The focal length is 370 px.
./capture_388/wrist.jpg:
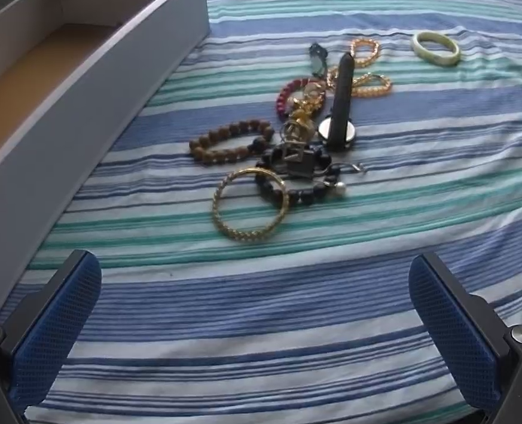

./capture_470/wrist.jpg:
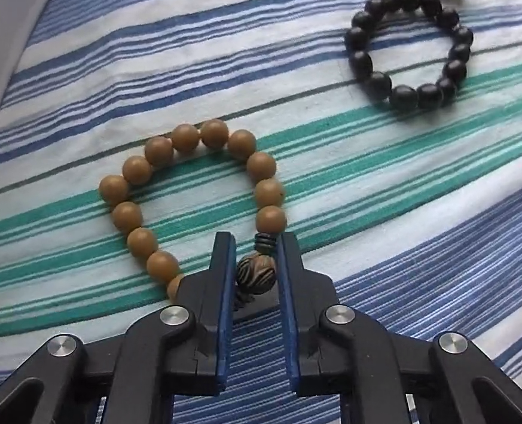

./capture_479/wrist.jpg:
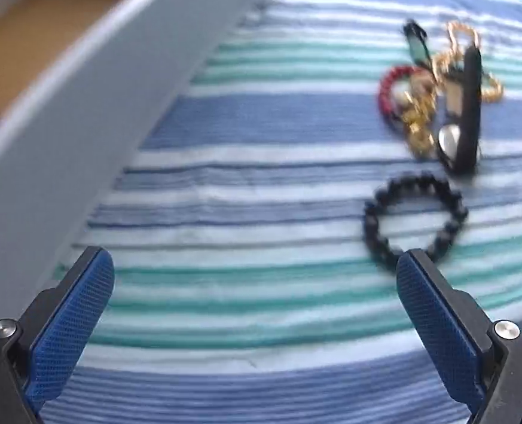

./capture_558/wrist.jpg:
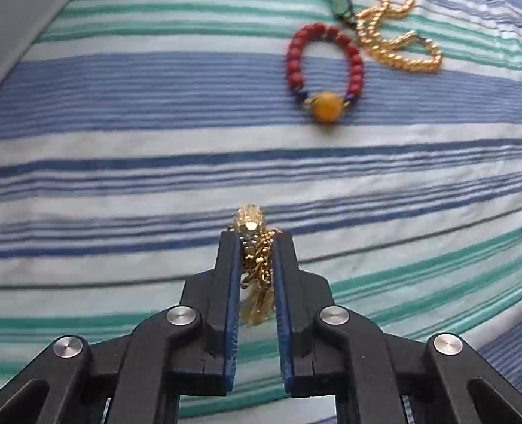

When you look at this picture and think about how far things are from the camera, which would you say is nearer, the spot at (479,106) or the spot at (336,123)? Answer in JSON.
{"result": "spot at (336,123)"}
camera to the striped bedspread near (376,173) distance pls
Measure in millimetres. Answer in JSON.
{"result_mm": 200}
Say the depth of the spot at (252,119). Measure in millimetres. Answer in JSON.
{"result_mm": 189}
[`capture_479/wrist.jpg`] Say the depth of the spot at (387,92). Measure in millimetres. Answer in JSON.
{"result_mm": 275}
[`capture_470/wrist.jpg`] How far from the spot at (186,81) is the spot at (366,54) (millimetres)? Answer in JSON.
{"result_mm": 80}
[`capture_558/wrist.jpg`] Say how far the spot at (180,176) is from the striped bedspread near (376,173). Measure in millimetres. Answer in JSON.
{"result_mm": 108}
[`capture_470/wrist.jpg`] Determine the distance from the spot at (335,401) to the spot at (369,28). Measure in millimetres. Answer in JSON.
{"result_mm": 162}
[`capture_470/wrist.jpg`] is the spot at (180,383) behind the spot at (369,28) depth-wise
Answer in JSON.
{"result": false}
